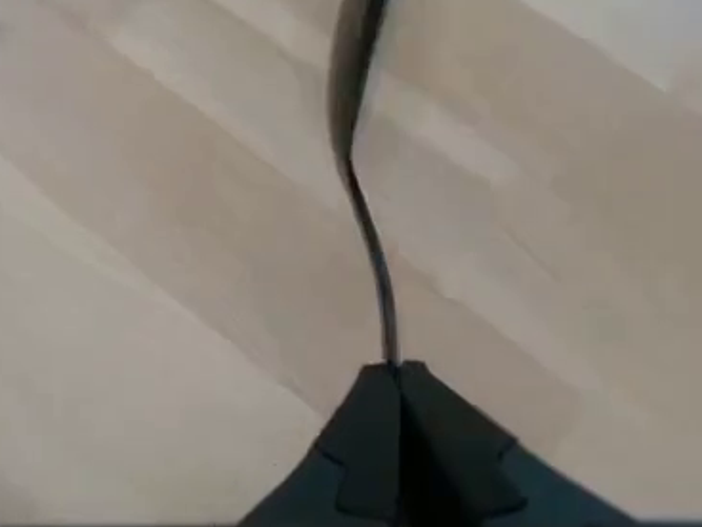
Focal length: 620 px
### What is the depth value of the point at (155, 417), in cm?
16.3 centimeters

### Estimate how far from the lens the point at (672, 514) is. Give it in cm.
15.7 centimeters

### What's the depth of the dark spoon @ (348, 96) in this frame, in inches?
7.4 inches

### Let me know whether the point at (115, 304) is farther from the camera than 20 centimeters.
nope

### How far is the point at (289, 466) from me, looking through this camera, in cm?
16.0 centimeters

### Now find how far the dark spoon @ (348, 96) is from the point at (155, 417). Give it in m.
0.107 meters

